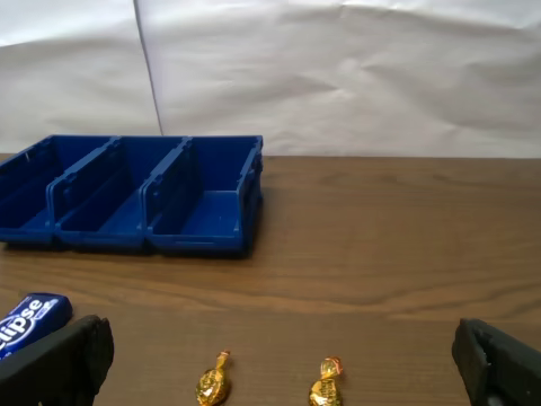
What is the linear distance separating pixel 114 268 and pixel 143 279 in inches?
1.52

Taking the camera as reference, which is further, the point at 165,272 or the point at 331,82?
the point at 331,82

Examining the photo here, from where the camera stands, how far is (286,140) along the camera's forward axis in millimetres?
594

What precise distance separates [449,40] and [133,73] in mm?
458

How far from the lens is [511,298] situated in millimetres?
320

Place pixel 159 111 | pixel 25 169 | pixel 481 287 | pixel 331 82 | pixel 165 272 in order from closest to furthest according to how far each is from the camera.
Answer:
pixel 481 287 → pixel 165 272 → pixel 25 169 → pixel 331 82 → pixel 159 111

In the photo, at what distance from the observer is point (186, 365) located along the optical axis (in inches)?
11.09

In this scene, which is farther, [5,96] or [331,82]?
[5,96]

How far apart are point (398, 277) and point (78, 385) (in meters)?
0.318

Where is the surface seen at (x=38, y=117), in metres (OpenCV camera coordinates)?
(-0.393, -0.145, 0.642)

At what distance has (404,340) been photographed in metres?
0.290

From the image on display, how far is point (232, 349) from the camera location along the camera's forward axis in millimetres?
293

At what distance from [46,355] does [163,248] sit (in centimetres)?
31.6

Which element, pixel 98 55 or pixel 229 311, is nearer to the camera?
pixel 229 311

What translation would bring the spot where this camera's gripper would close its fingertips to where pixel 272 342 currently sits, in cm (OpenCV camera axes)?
(-0.3, 8.1, 19.7)

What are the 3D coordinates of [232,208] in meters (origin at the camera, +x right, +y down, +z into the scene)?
(-0.047, 0.007, 0.472)

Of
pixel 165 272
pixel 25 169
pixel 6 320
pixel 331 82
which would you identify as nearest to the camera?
pixel 6 320

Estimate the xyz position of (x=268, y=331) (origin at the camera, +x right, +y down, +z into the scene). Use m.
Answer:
(-0.001, 0.107, 0.306)

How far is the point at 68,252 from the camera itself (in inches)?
16.36

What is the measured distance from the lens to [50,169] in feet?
1.627

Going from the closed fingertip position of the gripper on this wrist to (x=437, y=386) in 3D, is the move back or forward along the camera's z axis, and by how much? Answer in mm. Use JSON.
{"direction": "forward", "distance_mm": 154}

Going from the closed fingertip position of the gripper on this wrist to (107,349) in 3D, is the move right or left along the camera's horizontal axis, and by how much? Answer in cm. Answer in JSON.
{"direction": "left", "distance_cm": 4.6}

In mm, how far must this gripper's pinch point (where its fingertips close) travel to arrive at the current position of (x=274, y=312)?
233

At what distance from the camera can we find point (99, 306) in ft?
1.125

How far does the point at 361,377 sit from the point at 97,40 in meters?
0.566

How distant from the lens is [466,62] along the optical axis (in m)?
0.499
